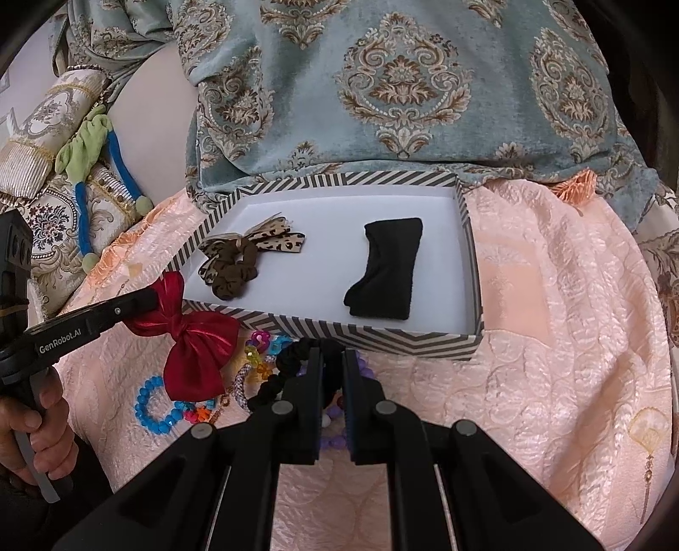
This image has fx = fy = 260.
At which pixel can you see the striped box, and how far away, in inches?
x=408, y=341, 6.4 in
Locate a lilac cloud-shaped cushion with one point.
No lilac cloud-shaped cushion in view, so I can't say.
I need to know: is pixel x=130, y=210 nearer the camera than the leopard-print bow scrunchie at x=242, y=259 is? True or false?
false
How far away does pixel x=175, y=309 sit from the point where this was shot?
7.1 in
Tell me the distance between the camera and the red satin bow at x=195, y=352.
7.0 in
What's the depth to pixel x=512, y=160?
10.9 in
